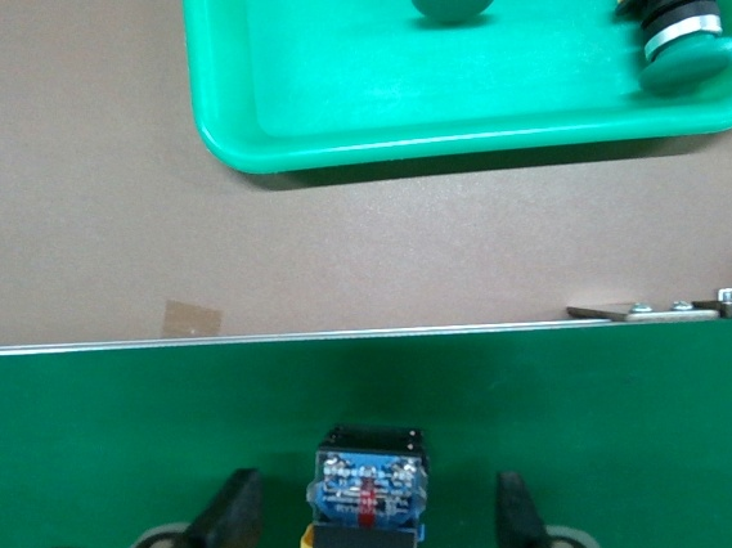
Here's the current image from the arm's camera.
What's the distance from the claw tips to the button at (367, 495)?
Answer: 25 mm.
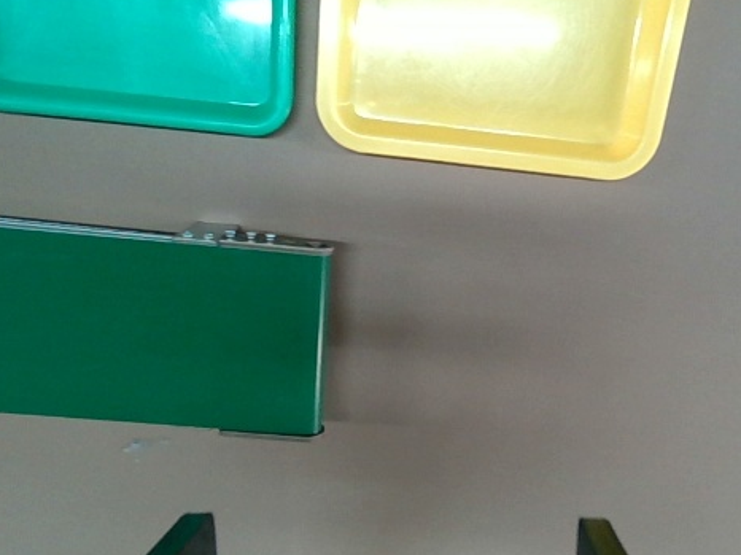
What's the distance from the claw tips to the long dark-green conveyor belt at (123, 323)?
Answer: 378 mm.
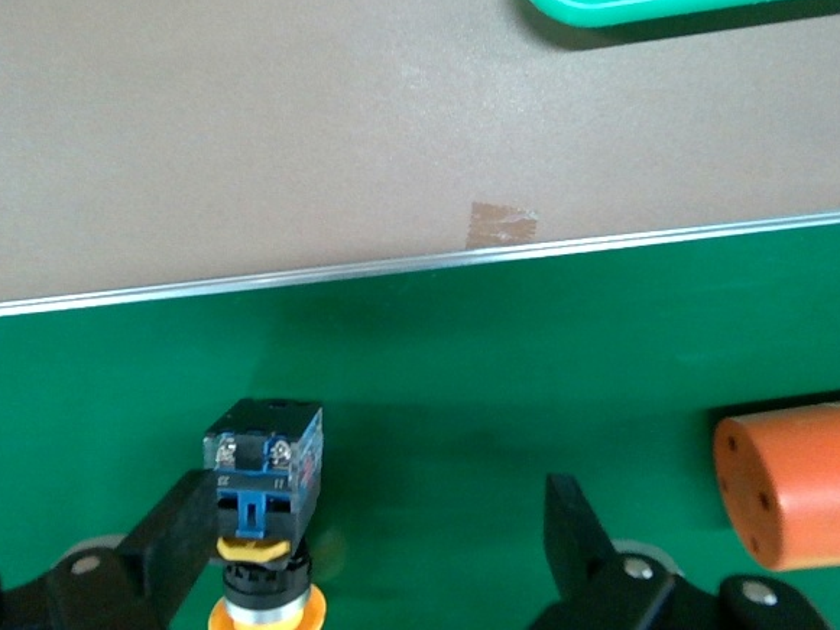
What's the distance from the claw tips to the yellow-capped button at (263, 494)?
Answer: 35 mm.
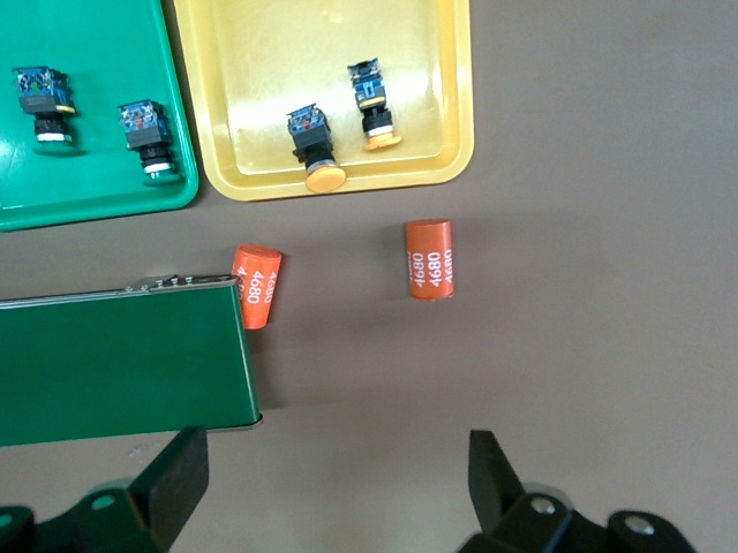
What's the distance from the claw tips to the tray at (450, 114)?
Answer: 366 mm.
